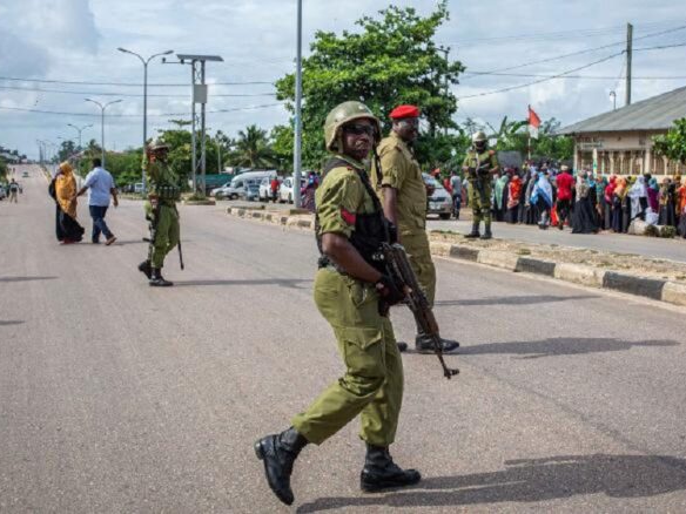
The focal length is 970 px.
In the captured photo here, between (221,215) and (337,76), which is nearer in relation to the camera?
(221,215)

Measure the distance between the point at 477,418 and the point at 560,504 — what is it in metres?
1.36

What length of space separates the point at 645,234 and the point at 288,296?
41.9 feet

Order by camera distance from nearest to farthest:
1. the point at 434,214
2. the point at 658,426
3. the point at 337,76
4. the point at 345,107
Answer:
the point at 345,107
the point at 658,426
the point at 434,214
the point at 337,76

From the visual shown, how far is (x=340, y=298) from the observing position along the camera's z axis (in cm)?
404

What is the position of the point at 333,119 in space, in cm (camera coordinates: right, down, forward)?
(-4, -58, 410)

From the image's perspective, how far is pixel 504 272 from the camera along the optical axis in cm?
1293

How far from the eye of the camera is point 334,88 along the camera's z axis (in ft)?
138

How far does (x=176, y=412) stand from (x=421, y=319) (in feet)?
6.32

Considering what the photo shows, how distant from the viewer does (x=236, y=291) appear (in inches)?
426

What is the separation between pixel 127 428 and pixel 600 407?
8.59 feet

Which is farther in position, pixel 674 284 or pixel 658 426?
pixel 674 284

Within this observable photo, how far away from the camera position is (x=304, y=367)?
6.68 meters

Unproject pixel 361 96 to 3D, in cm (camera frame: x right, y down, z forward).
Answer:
(81, -708, 4296)

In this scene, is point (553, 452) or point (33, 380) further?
point (33, 380)

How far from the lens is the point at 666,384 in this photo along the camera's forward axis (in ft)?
19.9

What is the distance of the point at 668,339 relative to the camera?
764 centimetres

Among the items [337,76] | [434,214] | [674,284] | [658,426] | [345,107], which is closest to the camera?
[345,107]

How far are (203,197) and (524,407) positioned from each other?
148 ft

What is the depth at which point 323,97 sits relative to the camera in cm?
4264

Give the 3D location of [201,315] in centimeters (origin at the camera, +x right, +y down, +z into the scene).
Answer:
(-132, 54, 911)

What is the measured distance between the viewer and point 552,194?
24.2 metres

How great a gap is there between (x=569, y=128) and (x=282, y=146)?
1807 cm
